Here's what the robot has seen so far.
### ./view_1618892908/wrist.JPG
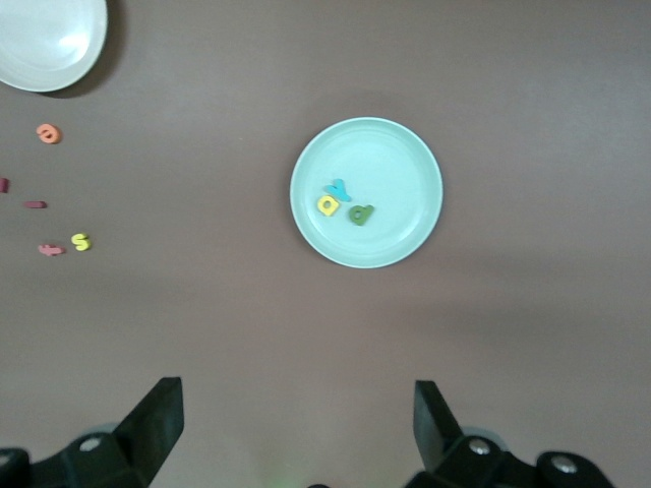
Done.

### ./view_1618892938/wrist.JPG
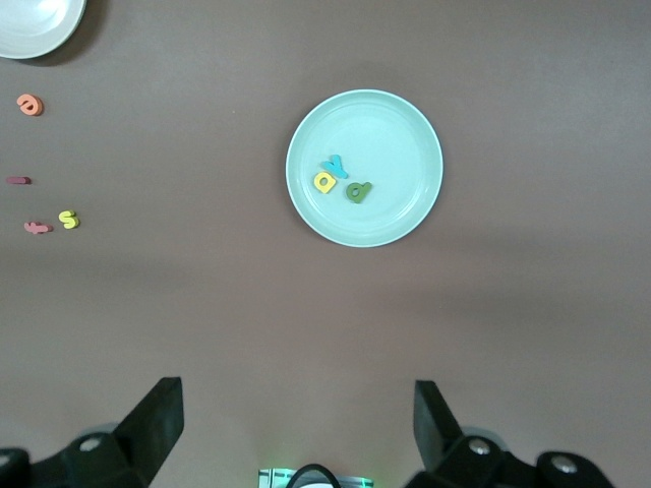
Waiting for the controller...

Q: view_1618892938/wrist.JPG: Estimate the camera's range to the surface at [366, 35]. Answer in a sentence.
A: Relative to the camera, the surface at [366, 35] sits at a depth of 18.8 in.
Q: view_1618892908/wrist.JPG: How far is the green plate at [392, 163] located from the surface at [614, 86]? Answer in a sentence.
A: The distance from the green plate at [392, 163] to the surface at [614, 86] is 11.6 in.
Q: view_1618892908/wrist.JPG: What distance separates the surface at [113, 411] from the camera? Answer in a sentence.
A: The image puts the surface at [113, 411] at a depth of 25.3 in.
